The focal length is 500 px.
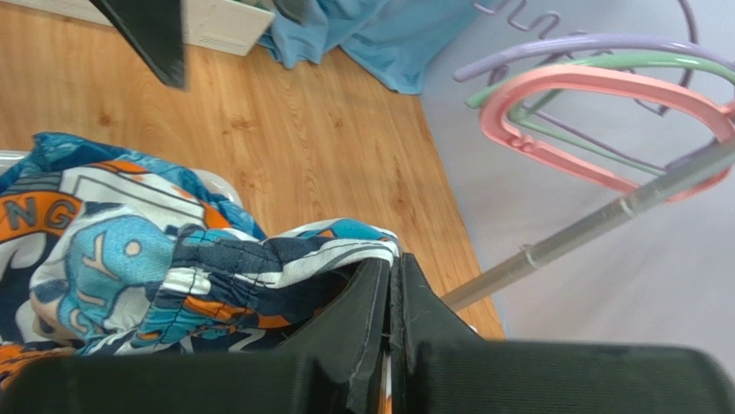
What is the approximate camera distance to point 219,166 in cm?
61.8

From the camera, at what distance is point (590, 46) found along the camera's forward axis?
29.9 cm

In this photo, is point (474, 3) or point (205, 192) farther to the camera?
point (474, 3)

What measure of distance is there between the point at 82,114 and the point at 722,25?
0.784 metres

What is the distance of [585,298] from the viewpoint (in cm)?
74.9

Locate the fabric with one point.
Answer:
[189,256]

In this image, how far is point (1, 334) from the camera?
1.038 feet

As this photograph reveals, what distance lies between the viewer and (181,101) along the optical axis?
2.052 feet

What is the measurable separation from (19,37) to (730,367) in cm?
91.5

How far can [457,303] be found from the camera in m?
0.549

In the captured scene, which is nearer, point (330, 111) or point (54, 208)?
point (54, 208)

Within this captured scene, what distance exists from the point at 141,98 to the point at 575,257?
647 millimetres

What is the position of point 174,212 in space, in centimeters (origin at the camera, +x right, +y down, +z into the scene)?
(-14.6, 0.4, 38.4)

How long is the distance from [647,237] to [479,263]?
0.282m

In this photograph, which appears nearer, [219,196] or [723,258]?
[219,196]

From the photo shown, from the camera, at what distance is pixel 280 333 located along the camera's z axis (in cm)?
16.4

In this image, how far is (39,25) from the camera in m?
0.548

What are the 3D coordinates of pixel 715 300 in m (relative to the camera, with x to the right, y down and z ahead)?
(0.456, 0.123, 0.628)
